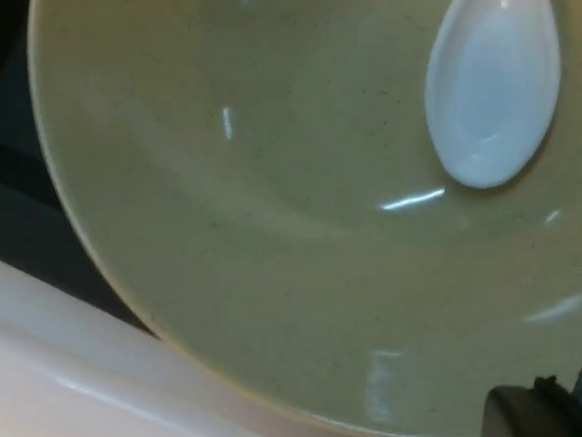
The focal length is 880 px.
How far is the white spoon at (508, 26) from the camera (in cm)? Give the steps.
Real span ≈ 3.6 cm
Endpoints: (440, 26), (555, 26)
Span in the image = 555 − 440 = 115 px
Depth = focal length × real span / span in the image = 880 × 3.6 / 115 = 27.5 cm
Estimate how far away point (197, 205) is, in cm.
28.0
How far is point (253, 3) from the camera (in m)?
0.309
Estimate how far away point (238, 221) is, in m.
0.287
